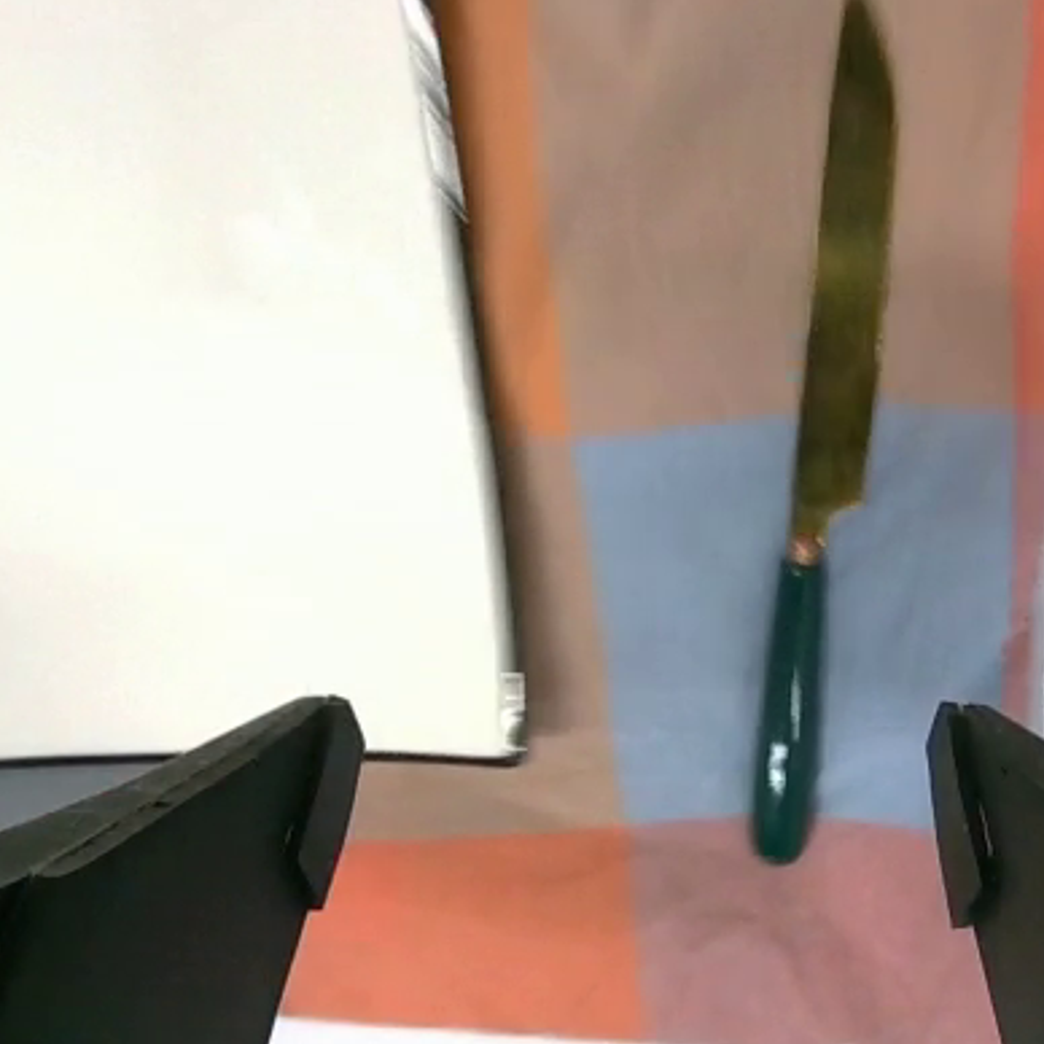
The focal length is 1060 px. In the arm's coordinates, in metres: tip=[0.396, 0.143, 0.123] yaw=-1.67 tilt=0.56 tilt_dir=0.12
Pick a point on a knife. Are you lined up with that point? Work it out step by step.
Knife: pixel (846, 340)
Spot straight below the gripper: (716, 531)
Error right in the image ≈ 0.028 m
Error up in the image ≈ 0.044 m
Image right, in the arm's axes = (cos(yaw), sin(yaw)) = (cos(-1.67), sin(-1.67)) = (-0.099, -0.995)
Image up, in the arm's axes = (-sin(yaw), cos(yaw)) = (0.995, -0.099)
Move = error right × image right + error up × image up = 0.028 × (-0.099, -0.995) + 0.044 × (0.995, -0.099) = (0.041, -0.032) m
New position = tip + move = (0.396, 0.143) + (0.041, -0.032) = (0.437, 0.111) m
Distance to move = √(0.041² + (-0.032)²) = 0.052 m
Lined up (within 0.02 m)? 0.052 ≥ 0.02, so no
